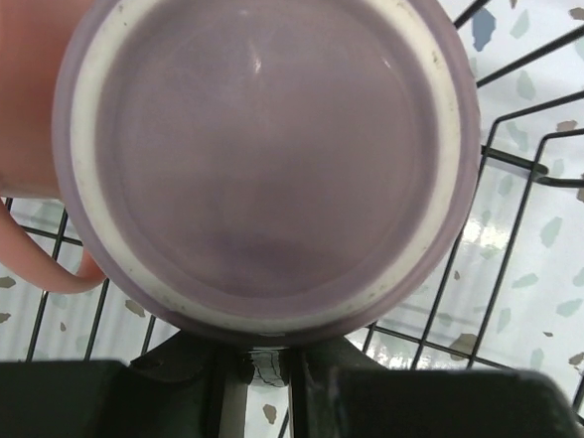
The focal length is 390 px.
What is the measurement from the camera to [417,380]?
1.29 inches

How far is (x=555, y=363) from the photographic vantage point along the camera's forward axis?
0.219 metres

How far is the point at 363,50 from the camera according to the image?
7.7cm

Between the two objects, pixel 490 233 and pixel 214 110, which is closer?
pixel 214 110

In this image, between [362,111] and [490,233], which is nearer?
[362,111]

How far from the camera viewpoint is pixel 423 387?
32 millimetres

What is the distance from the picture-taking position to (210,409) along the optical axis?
59 millimetres

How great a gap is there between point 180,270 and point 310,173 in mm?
34

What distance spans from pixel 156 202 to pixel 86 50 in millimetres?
31

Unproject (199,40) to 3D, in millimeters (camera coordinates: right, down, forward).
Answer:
(-19, -36, 77)

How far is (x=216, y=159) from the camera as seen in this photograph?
80mm

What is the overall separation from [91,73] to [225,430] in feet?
0.235

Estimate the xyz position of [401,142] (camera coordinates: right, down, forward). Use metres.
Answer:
(0.022, -0.015, 0.078)

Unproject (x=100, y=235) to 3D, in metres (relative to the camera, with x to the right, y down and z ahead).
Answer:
(-0.038, 0.003, 0.076)

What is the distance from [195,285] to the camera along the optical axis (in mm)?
80

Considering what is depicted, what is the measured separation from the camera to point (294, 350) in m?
0.083

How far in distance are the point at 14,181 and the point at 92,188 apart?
4.5 cm

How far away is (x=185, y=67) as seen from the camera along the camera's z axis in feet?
0.255

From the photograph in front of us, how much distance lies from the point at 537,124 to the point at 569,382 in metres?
0.149

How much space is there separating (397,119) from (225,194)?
38 mm
